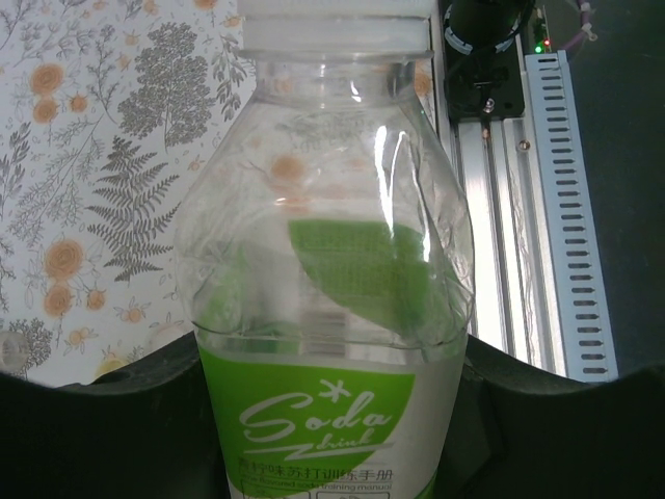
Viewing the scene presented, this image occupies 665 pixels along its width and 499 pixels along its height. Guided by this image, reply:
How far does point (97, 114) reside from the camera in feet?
1.435

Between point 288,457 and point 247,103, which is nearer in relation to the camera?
point 288,457

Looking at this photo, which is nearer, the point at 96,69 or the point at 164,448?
the point at 164,448

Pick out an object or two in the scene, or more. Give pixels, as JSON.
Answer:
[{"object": "green bottle", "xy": [333, 311]}]

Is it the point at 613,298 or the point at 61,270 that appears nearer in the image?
the point at 613,298

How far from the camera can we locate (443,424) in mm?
80

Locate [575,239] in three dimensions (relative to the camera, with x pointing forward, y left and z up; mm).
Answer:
(360, -220, 10)

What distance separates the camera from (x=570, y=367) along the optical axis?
336 millimetres

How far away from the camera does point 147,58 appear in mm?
449

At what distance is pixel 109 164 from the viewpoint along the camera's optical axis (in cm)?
42.1

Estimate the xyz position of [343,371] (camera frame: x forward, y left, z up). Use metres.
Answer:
(0.070, -0.003, -0.021)

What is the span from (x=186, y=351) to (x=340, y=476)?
0.041 m

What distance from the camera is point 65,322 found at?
1.266 ft

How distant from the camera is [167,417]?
0.214 feet

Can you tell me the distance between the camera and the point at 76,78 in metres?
0.451

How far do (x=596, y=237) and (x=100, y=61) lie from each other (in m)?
0.543

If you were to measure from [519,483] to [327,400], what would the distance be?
32 millimetres

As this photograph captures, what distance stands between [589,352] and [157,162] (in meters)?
0.439
